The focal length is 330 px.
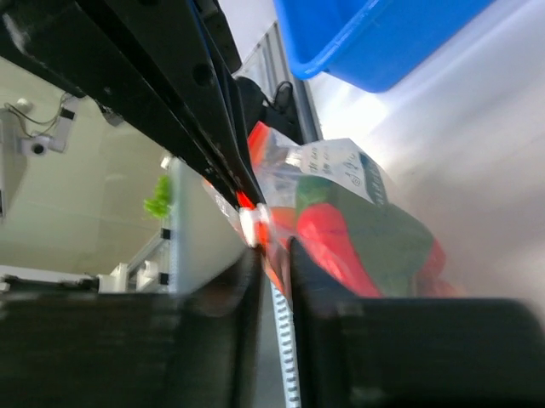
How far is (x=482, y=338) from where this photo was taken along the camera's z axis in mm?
32

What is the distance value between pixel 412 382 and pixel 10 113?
91.0cm

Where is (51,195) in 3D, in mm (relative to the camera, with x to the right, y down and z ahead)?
(-1003, -47, 1469)

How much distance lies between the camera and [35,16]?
0.332 ft

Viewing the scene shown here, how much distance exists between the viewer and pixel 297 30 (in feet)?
1.401

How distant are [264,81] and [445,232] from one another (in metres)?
0.502

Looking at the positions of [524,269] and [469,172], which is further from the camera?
[469,172]

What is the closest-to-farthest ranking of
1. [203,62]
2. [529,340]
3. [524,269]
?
1. [529,340]
2. [203,62]
3. [524,269]

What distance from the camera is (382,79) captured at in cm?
39.7

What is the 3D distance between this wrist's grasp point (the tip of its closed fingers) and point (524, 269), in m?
0.234

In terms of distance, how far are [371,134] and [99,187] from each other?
4.837 feet

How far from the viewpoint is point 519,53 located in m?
0.308

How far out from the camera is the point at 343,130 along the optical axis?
1.546 ft

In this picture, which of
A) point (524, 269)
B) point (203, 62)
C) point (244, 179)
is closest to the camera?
point (203, 62)

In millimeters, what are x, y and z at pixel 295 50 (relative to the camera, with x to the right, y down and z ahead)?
(23, -186, 394)

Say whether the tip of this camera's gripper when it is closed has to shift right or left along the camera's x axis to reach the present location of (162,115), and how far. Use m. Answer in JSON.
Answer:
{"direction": "left", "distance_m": 0.046}

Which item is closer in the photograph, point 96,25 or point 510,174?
point 96,25

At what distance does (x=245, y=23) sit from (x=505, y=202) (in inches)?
25.37

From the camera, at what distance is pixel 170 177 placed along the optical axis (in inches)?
39.61

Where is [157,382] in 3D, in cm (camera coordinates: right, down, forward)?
(-1.2, 1.7, 3.3)

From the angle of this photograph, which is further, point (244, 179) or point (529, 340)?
point (244, 179)

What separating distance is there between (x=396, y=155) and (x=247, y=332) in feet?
1.177

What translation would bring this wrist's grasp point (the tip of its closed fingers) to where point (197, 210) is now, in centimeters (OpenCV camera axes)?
(-18.5, -0.8, 64.1)

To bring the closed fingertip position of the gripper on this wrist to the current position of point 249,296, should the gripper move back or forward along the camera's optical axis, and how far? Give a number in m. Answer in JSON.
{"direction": "back", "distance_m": 0.065}

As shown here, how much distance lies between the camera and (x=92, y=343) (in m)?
0.032

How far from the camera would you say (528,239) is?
26.8 cm

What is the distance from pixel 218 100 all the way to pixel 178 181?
840mm
